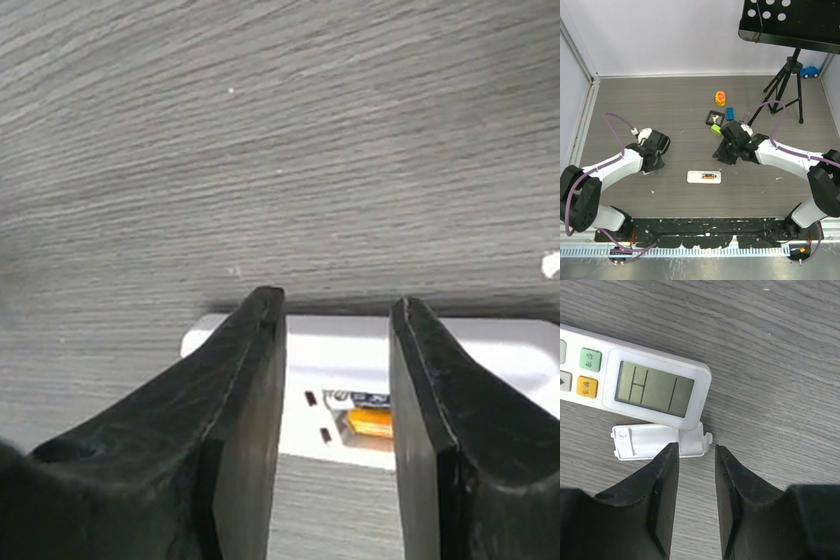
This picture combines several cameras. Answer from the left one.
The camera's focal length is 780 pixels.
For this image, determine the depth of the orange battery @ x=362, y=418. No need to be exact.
The orange battery @ x=362, y=418 appears at a camera distance of 226 mm.
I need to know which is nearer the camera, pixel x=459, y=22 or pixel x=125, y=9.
In the comparison between pixel x=459, y=22 and pixel x=125, y=9, the closer to the camera is pixel x=459, y=22.
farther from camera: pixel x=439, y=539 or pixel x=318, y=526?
Of pixel x=439, y=539 and pixel x=318, y=526, the one with the larger depth is pixel x=318, y=526.
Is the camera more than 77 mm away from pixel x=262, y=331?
yes
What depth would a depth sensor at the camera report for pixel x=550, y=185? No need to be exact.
Looking through the camera, pixel x=550, y=185 is about 174 mm away.
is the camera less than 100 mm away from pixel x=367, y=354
no
